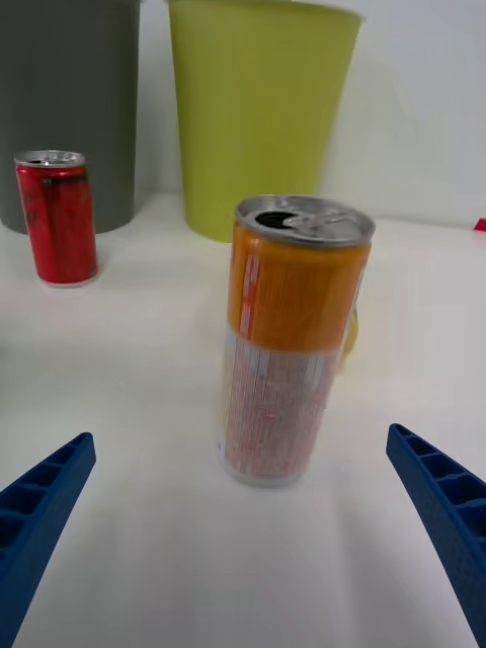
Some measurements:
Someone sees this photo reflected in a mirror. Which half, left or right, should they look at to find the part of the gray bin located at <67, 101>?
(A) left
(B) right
B
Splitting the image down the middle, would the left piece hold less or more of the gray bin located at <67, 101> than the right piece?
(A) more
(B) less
A
